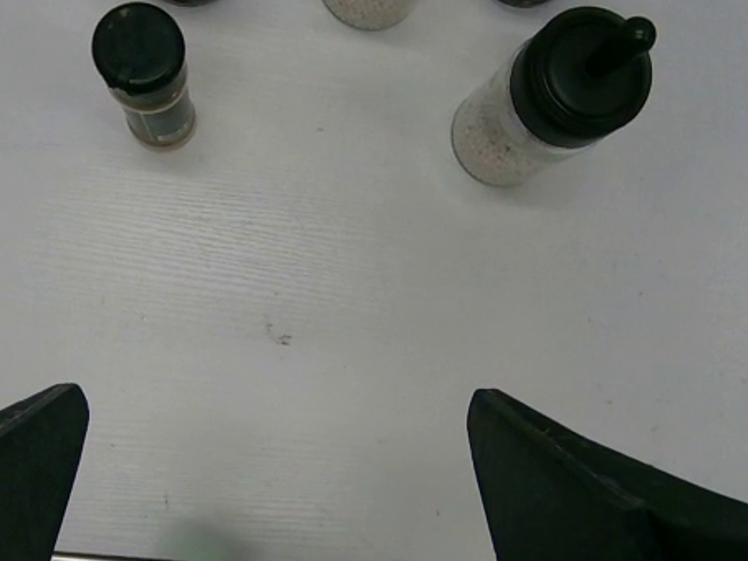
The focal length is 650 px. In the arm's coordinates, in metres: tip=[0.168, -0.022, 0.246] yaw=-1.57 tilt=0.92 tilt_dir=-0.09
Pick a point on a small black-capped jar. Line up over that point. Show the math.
Small black-capped jar: pixel (136, 47)
Spot straight below the gripper: (245, 363)
Gap right in the image ≈ -0.051 m
Gap up in the image ≈ 0.140 m
Image right, in the arm's axes = (cos(yaw), sin(yaw)) = (cos(-1.57), sin(-1.57)) = (0.001, -1.000)
Image up, in the arm's axes = (-sin(yaw), cos(yaw)) = (1.000, 0.001)
Move = gap right * image right + gap up * image up = -0.051 * (0.001, -1.000) + 0.140 * (1.000, 0.001) = (0.140, 0.051) m
Target = tip + move = (0.168, -0.022) + (0.140, 0.051) = (0.308, 0.029) m
Distance to move = sqrt(0.140^2 + 0.051^2) = 0.149 m
Lined up to begin with (within 0.02 m)? 0.149 >= 0.02, so no
